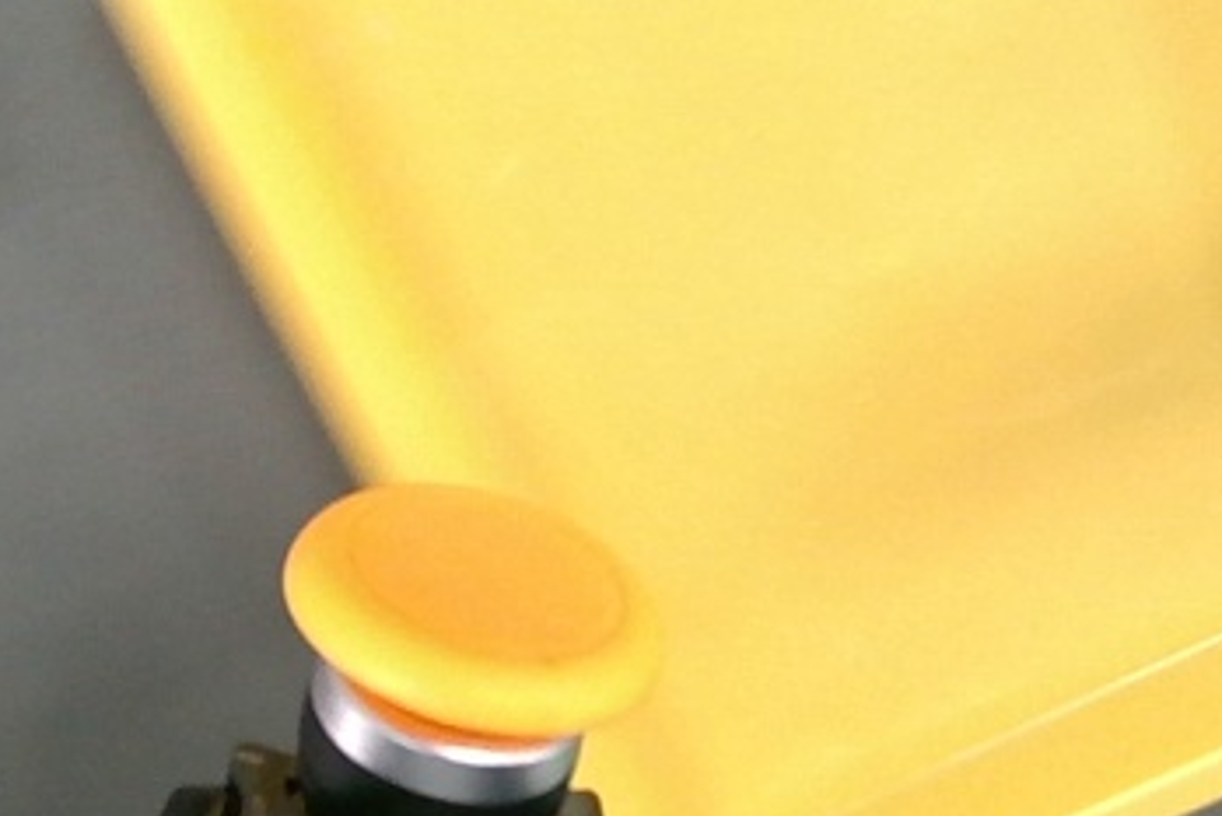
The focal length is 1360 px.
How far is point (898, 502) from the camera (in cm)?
35.4
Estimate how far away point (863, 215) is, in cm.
33.1
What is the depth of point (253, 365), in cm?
33.5
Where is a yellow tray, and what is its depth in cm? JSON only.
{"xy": [821, 71], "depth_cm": 32.1}
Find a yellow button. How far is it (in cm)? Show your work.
Position in the image: (470, 611)
Endpoints: (294, 550), (652, 670)
Size in the image = √((652 − 294)² + (670 − 550)²) = 378 px
Real size ≈ 3.8 cm
Distance from the camera = focal length × real size / size in the image = 1360 × 3.8 / 378 = 13.7 cm
